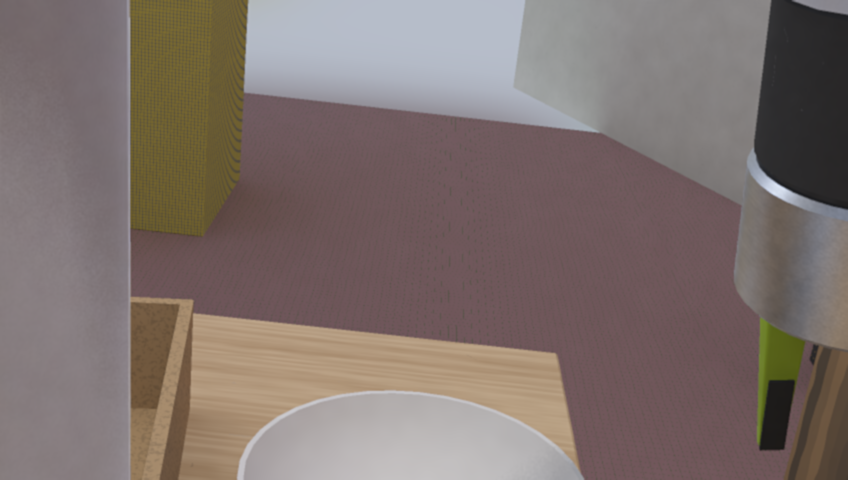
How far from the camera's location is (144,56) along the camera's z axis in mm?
3098

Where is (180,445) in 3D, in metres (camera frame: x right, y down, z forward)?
(-0.137, 0.116, 0.599)

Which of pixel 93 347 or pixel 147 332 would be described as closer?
pixel 93 347

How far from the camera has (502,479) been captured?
59.3cm

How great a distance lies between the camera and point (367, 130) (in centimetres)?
467.2

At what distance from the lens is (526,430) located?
59.5cm

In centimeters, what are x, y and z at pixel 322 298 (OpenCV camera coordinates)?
(-28.3, 16.3, 296.4)

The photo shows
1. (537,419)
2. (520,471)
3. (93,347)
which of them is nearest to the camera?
(93,347)

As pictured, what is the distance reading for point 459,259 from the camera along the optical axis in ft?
10.998

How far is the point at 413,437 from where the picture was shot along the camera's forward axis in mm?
614

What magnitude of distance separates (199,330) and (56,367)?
622 millimetres

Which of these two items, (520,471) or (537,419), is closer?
(520,471)

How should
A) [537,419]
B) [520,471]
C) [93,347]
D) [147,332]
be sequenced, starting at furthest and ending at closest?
[537,419], [147,332], [520,471], [93,347]

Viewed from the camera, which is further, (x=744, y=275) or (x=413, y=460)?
(x=413, y=460)

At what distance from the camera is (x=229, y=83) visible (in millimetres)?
3448

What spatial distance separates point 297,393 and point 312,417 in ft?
0.364

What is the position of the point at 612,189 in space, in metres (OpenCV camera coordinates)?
(0.751, -0.201, 4.241)

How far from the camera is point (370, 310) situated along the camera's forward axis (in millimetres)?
2924

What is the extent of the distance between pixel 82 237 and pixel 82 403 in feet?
0.092

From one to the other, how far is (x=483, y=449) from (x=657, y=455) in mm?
1867

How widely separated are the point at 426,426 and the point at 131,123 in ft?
8.981

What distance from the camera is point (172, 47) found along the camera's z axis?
3.087 m

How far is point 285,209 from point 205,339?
2.872 m
